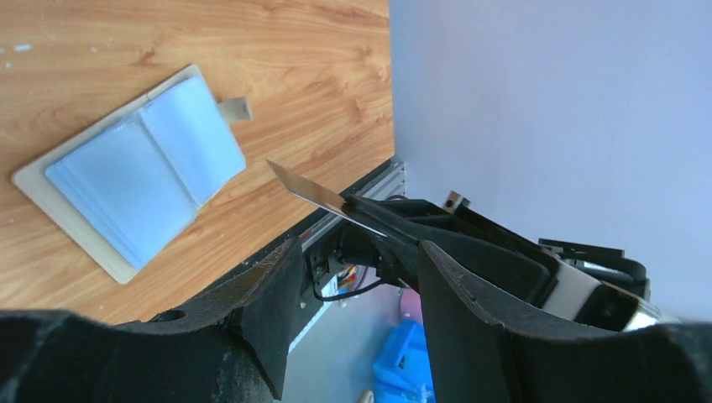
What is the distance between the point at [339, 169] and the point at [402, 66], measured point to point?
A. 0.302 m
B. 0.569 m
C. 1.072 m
A
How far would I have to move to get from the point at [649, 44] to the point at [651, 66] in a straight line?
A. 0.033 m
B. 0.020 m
A
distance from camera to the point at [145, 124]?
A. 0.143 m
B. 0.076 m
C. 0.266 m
C
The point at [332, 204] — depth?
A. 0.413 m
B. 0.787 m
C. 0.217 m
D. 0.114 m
C
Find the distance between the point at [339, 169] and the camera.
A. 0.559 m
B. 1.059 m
A
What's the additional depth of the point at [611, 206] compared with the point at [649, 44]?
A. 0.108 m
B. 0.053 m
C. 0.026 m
A
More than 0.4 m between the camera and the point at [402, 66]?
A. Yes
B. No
A
